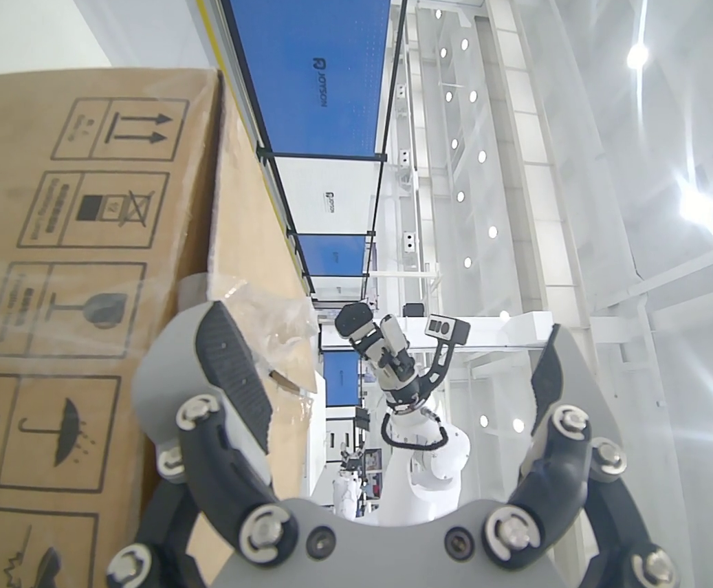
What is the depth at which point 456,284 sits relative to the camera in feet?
21.241

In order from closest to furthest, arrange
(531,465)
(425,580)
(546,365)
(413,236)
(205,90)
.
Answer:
(425,580), (531,465), (546,365), (205,90), (413,236)

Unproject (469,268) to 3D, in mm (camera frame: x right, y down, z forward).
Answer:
(2232, -502, 6311)

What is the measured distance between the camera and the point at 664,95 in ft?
10.799

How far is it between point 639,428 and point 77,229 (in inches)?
206.50

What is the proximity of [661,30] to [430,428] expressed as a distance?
5474mm

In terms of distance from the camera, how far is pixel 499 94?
5780 mm

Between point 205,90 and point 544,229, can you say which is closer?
point 205,90

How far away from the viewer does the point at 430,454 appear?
1.402ft

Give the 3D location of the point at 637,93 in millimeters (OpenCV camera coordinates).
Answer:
(3434, -2495, 3615)

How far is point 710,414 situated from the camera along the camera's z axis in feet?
9.092

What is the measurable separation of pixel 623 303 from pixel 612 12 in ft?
12.699

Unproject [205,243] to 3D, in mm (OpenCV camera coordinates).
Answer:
(-61, -20, 139)

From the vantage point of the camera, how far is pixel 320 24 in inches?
80.16

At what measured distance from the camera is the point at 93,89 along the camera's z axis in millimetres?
146

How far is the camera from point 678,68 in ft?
10.162

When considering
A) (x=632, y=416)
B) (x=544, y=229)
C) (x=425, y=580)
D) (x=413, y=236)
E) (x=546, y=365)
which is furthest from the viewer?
(x=413, y=236)

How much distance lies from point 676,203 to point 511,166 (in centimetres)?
276.7

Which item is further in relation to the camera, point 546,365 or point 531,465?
point 546,365

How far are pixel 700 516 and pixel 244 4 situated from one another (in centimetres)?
592.9

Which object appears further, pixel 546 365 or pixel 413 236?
pixel 413 236

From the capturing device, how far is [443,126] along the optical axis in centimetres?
703.2

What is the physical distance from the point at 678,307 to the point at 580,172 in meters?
2.361
